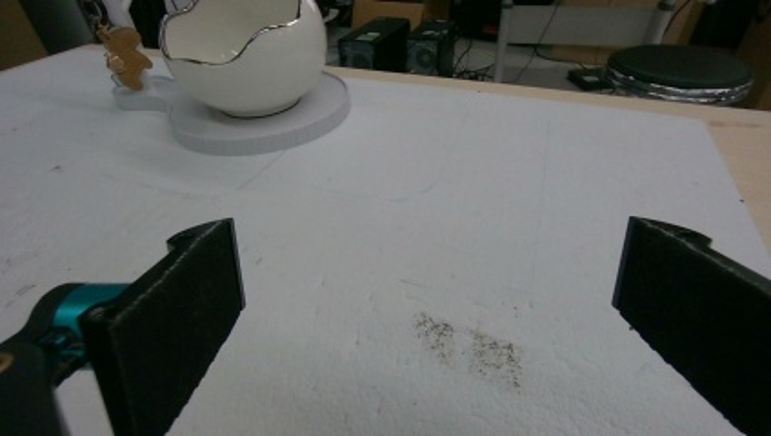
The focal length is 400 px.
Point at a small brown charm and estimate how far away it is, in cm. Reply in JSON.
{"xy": [126, 60], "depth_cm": 37.8}
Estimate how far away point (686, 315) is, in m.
0.075
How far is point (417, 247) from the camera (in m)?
0.232
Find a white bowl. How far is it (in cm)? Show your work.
Location: (244, 75)
Endpoints: (164, 58), (324, 58)
Apparent size = 324 - 164 = 160 px
Physical size ≈ 12.5 cm
Depth = focal length · physical size / apparent size = 400 · 12.5 / 160 = 31.2 cm
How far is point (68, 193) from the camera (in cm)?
28.9
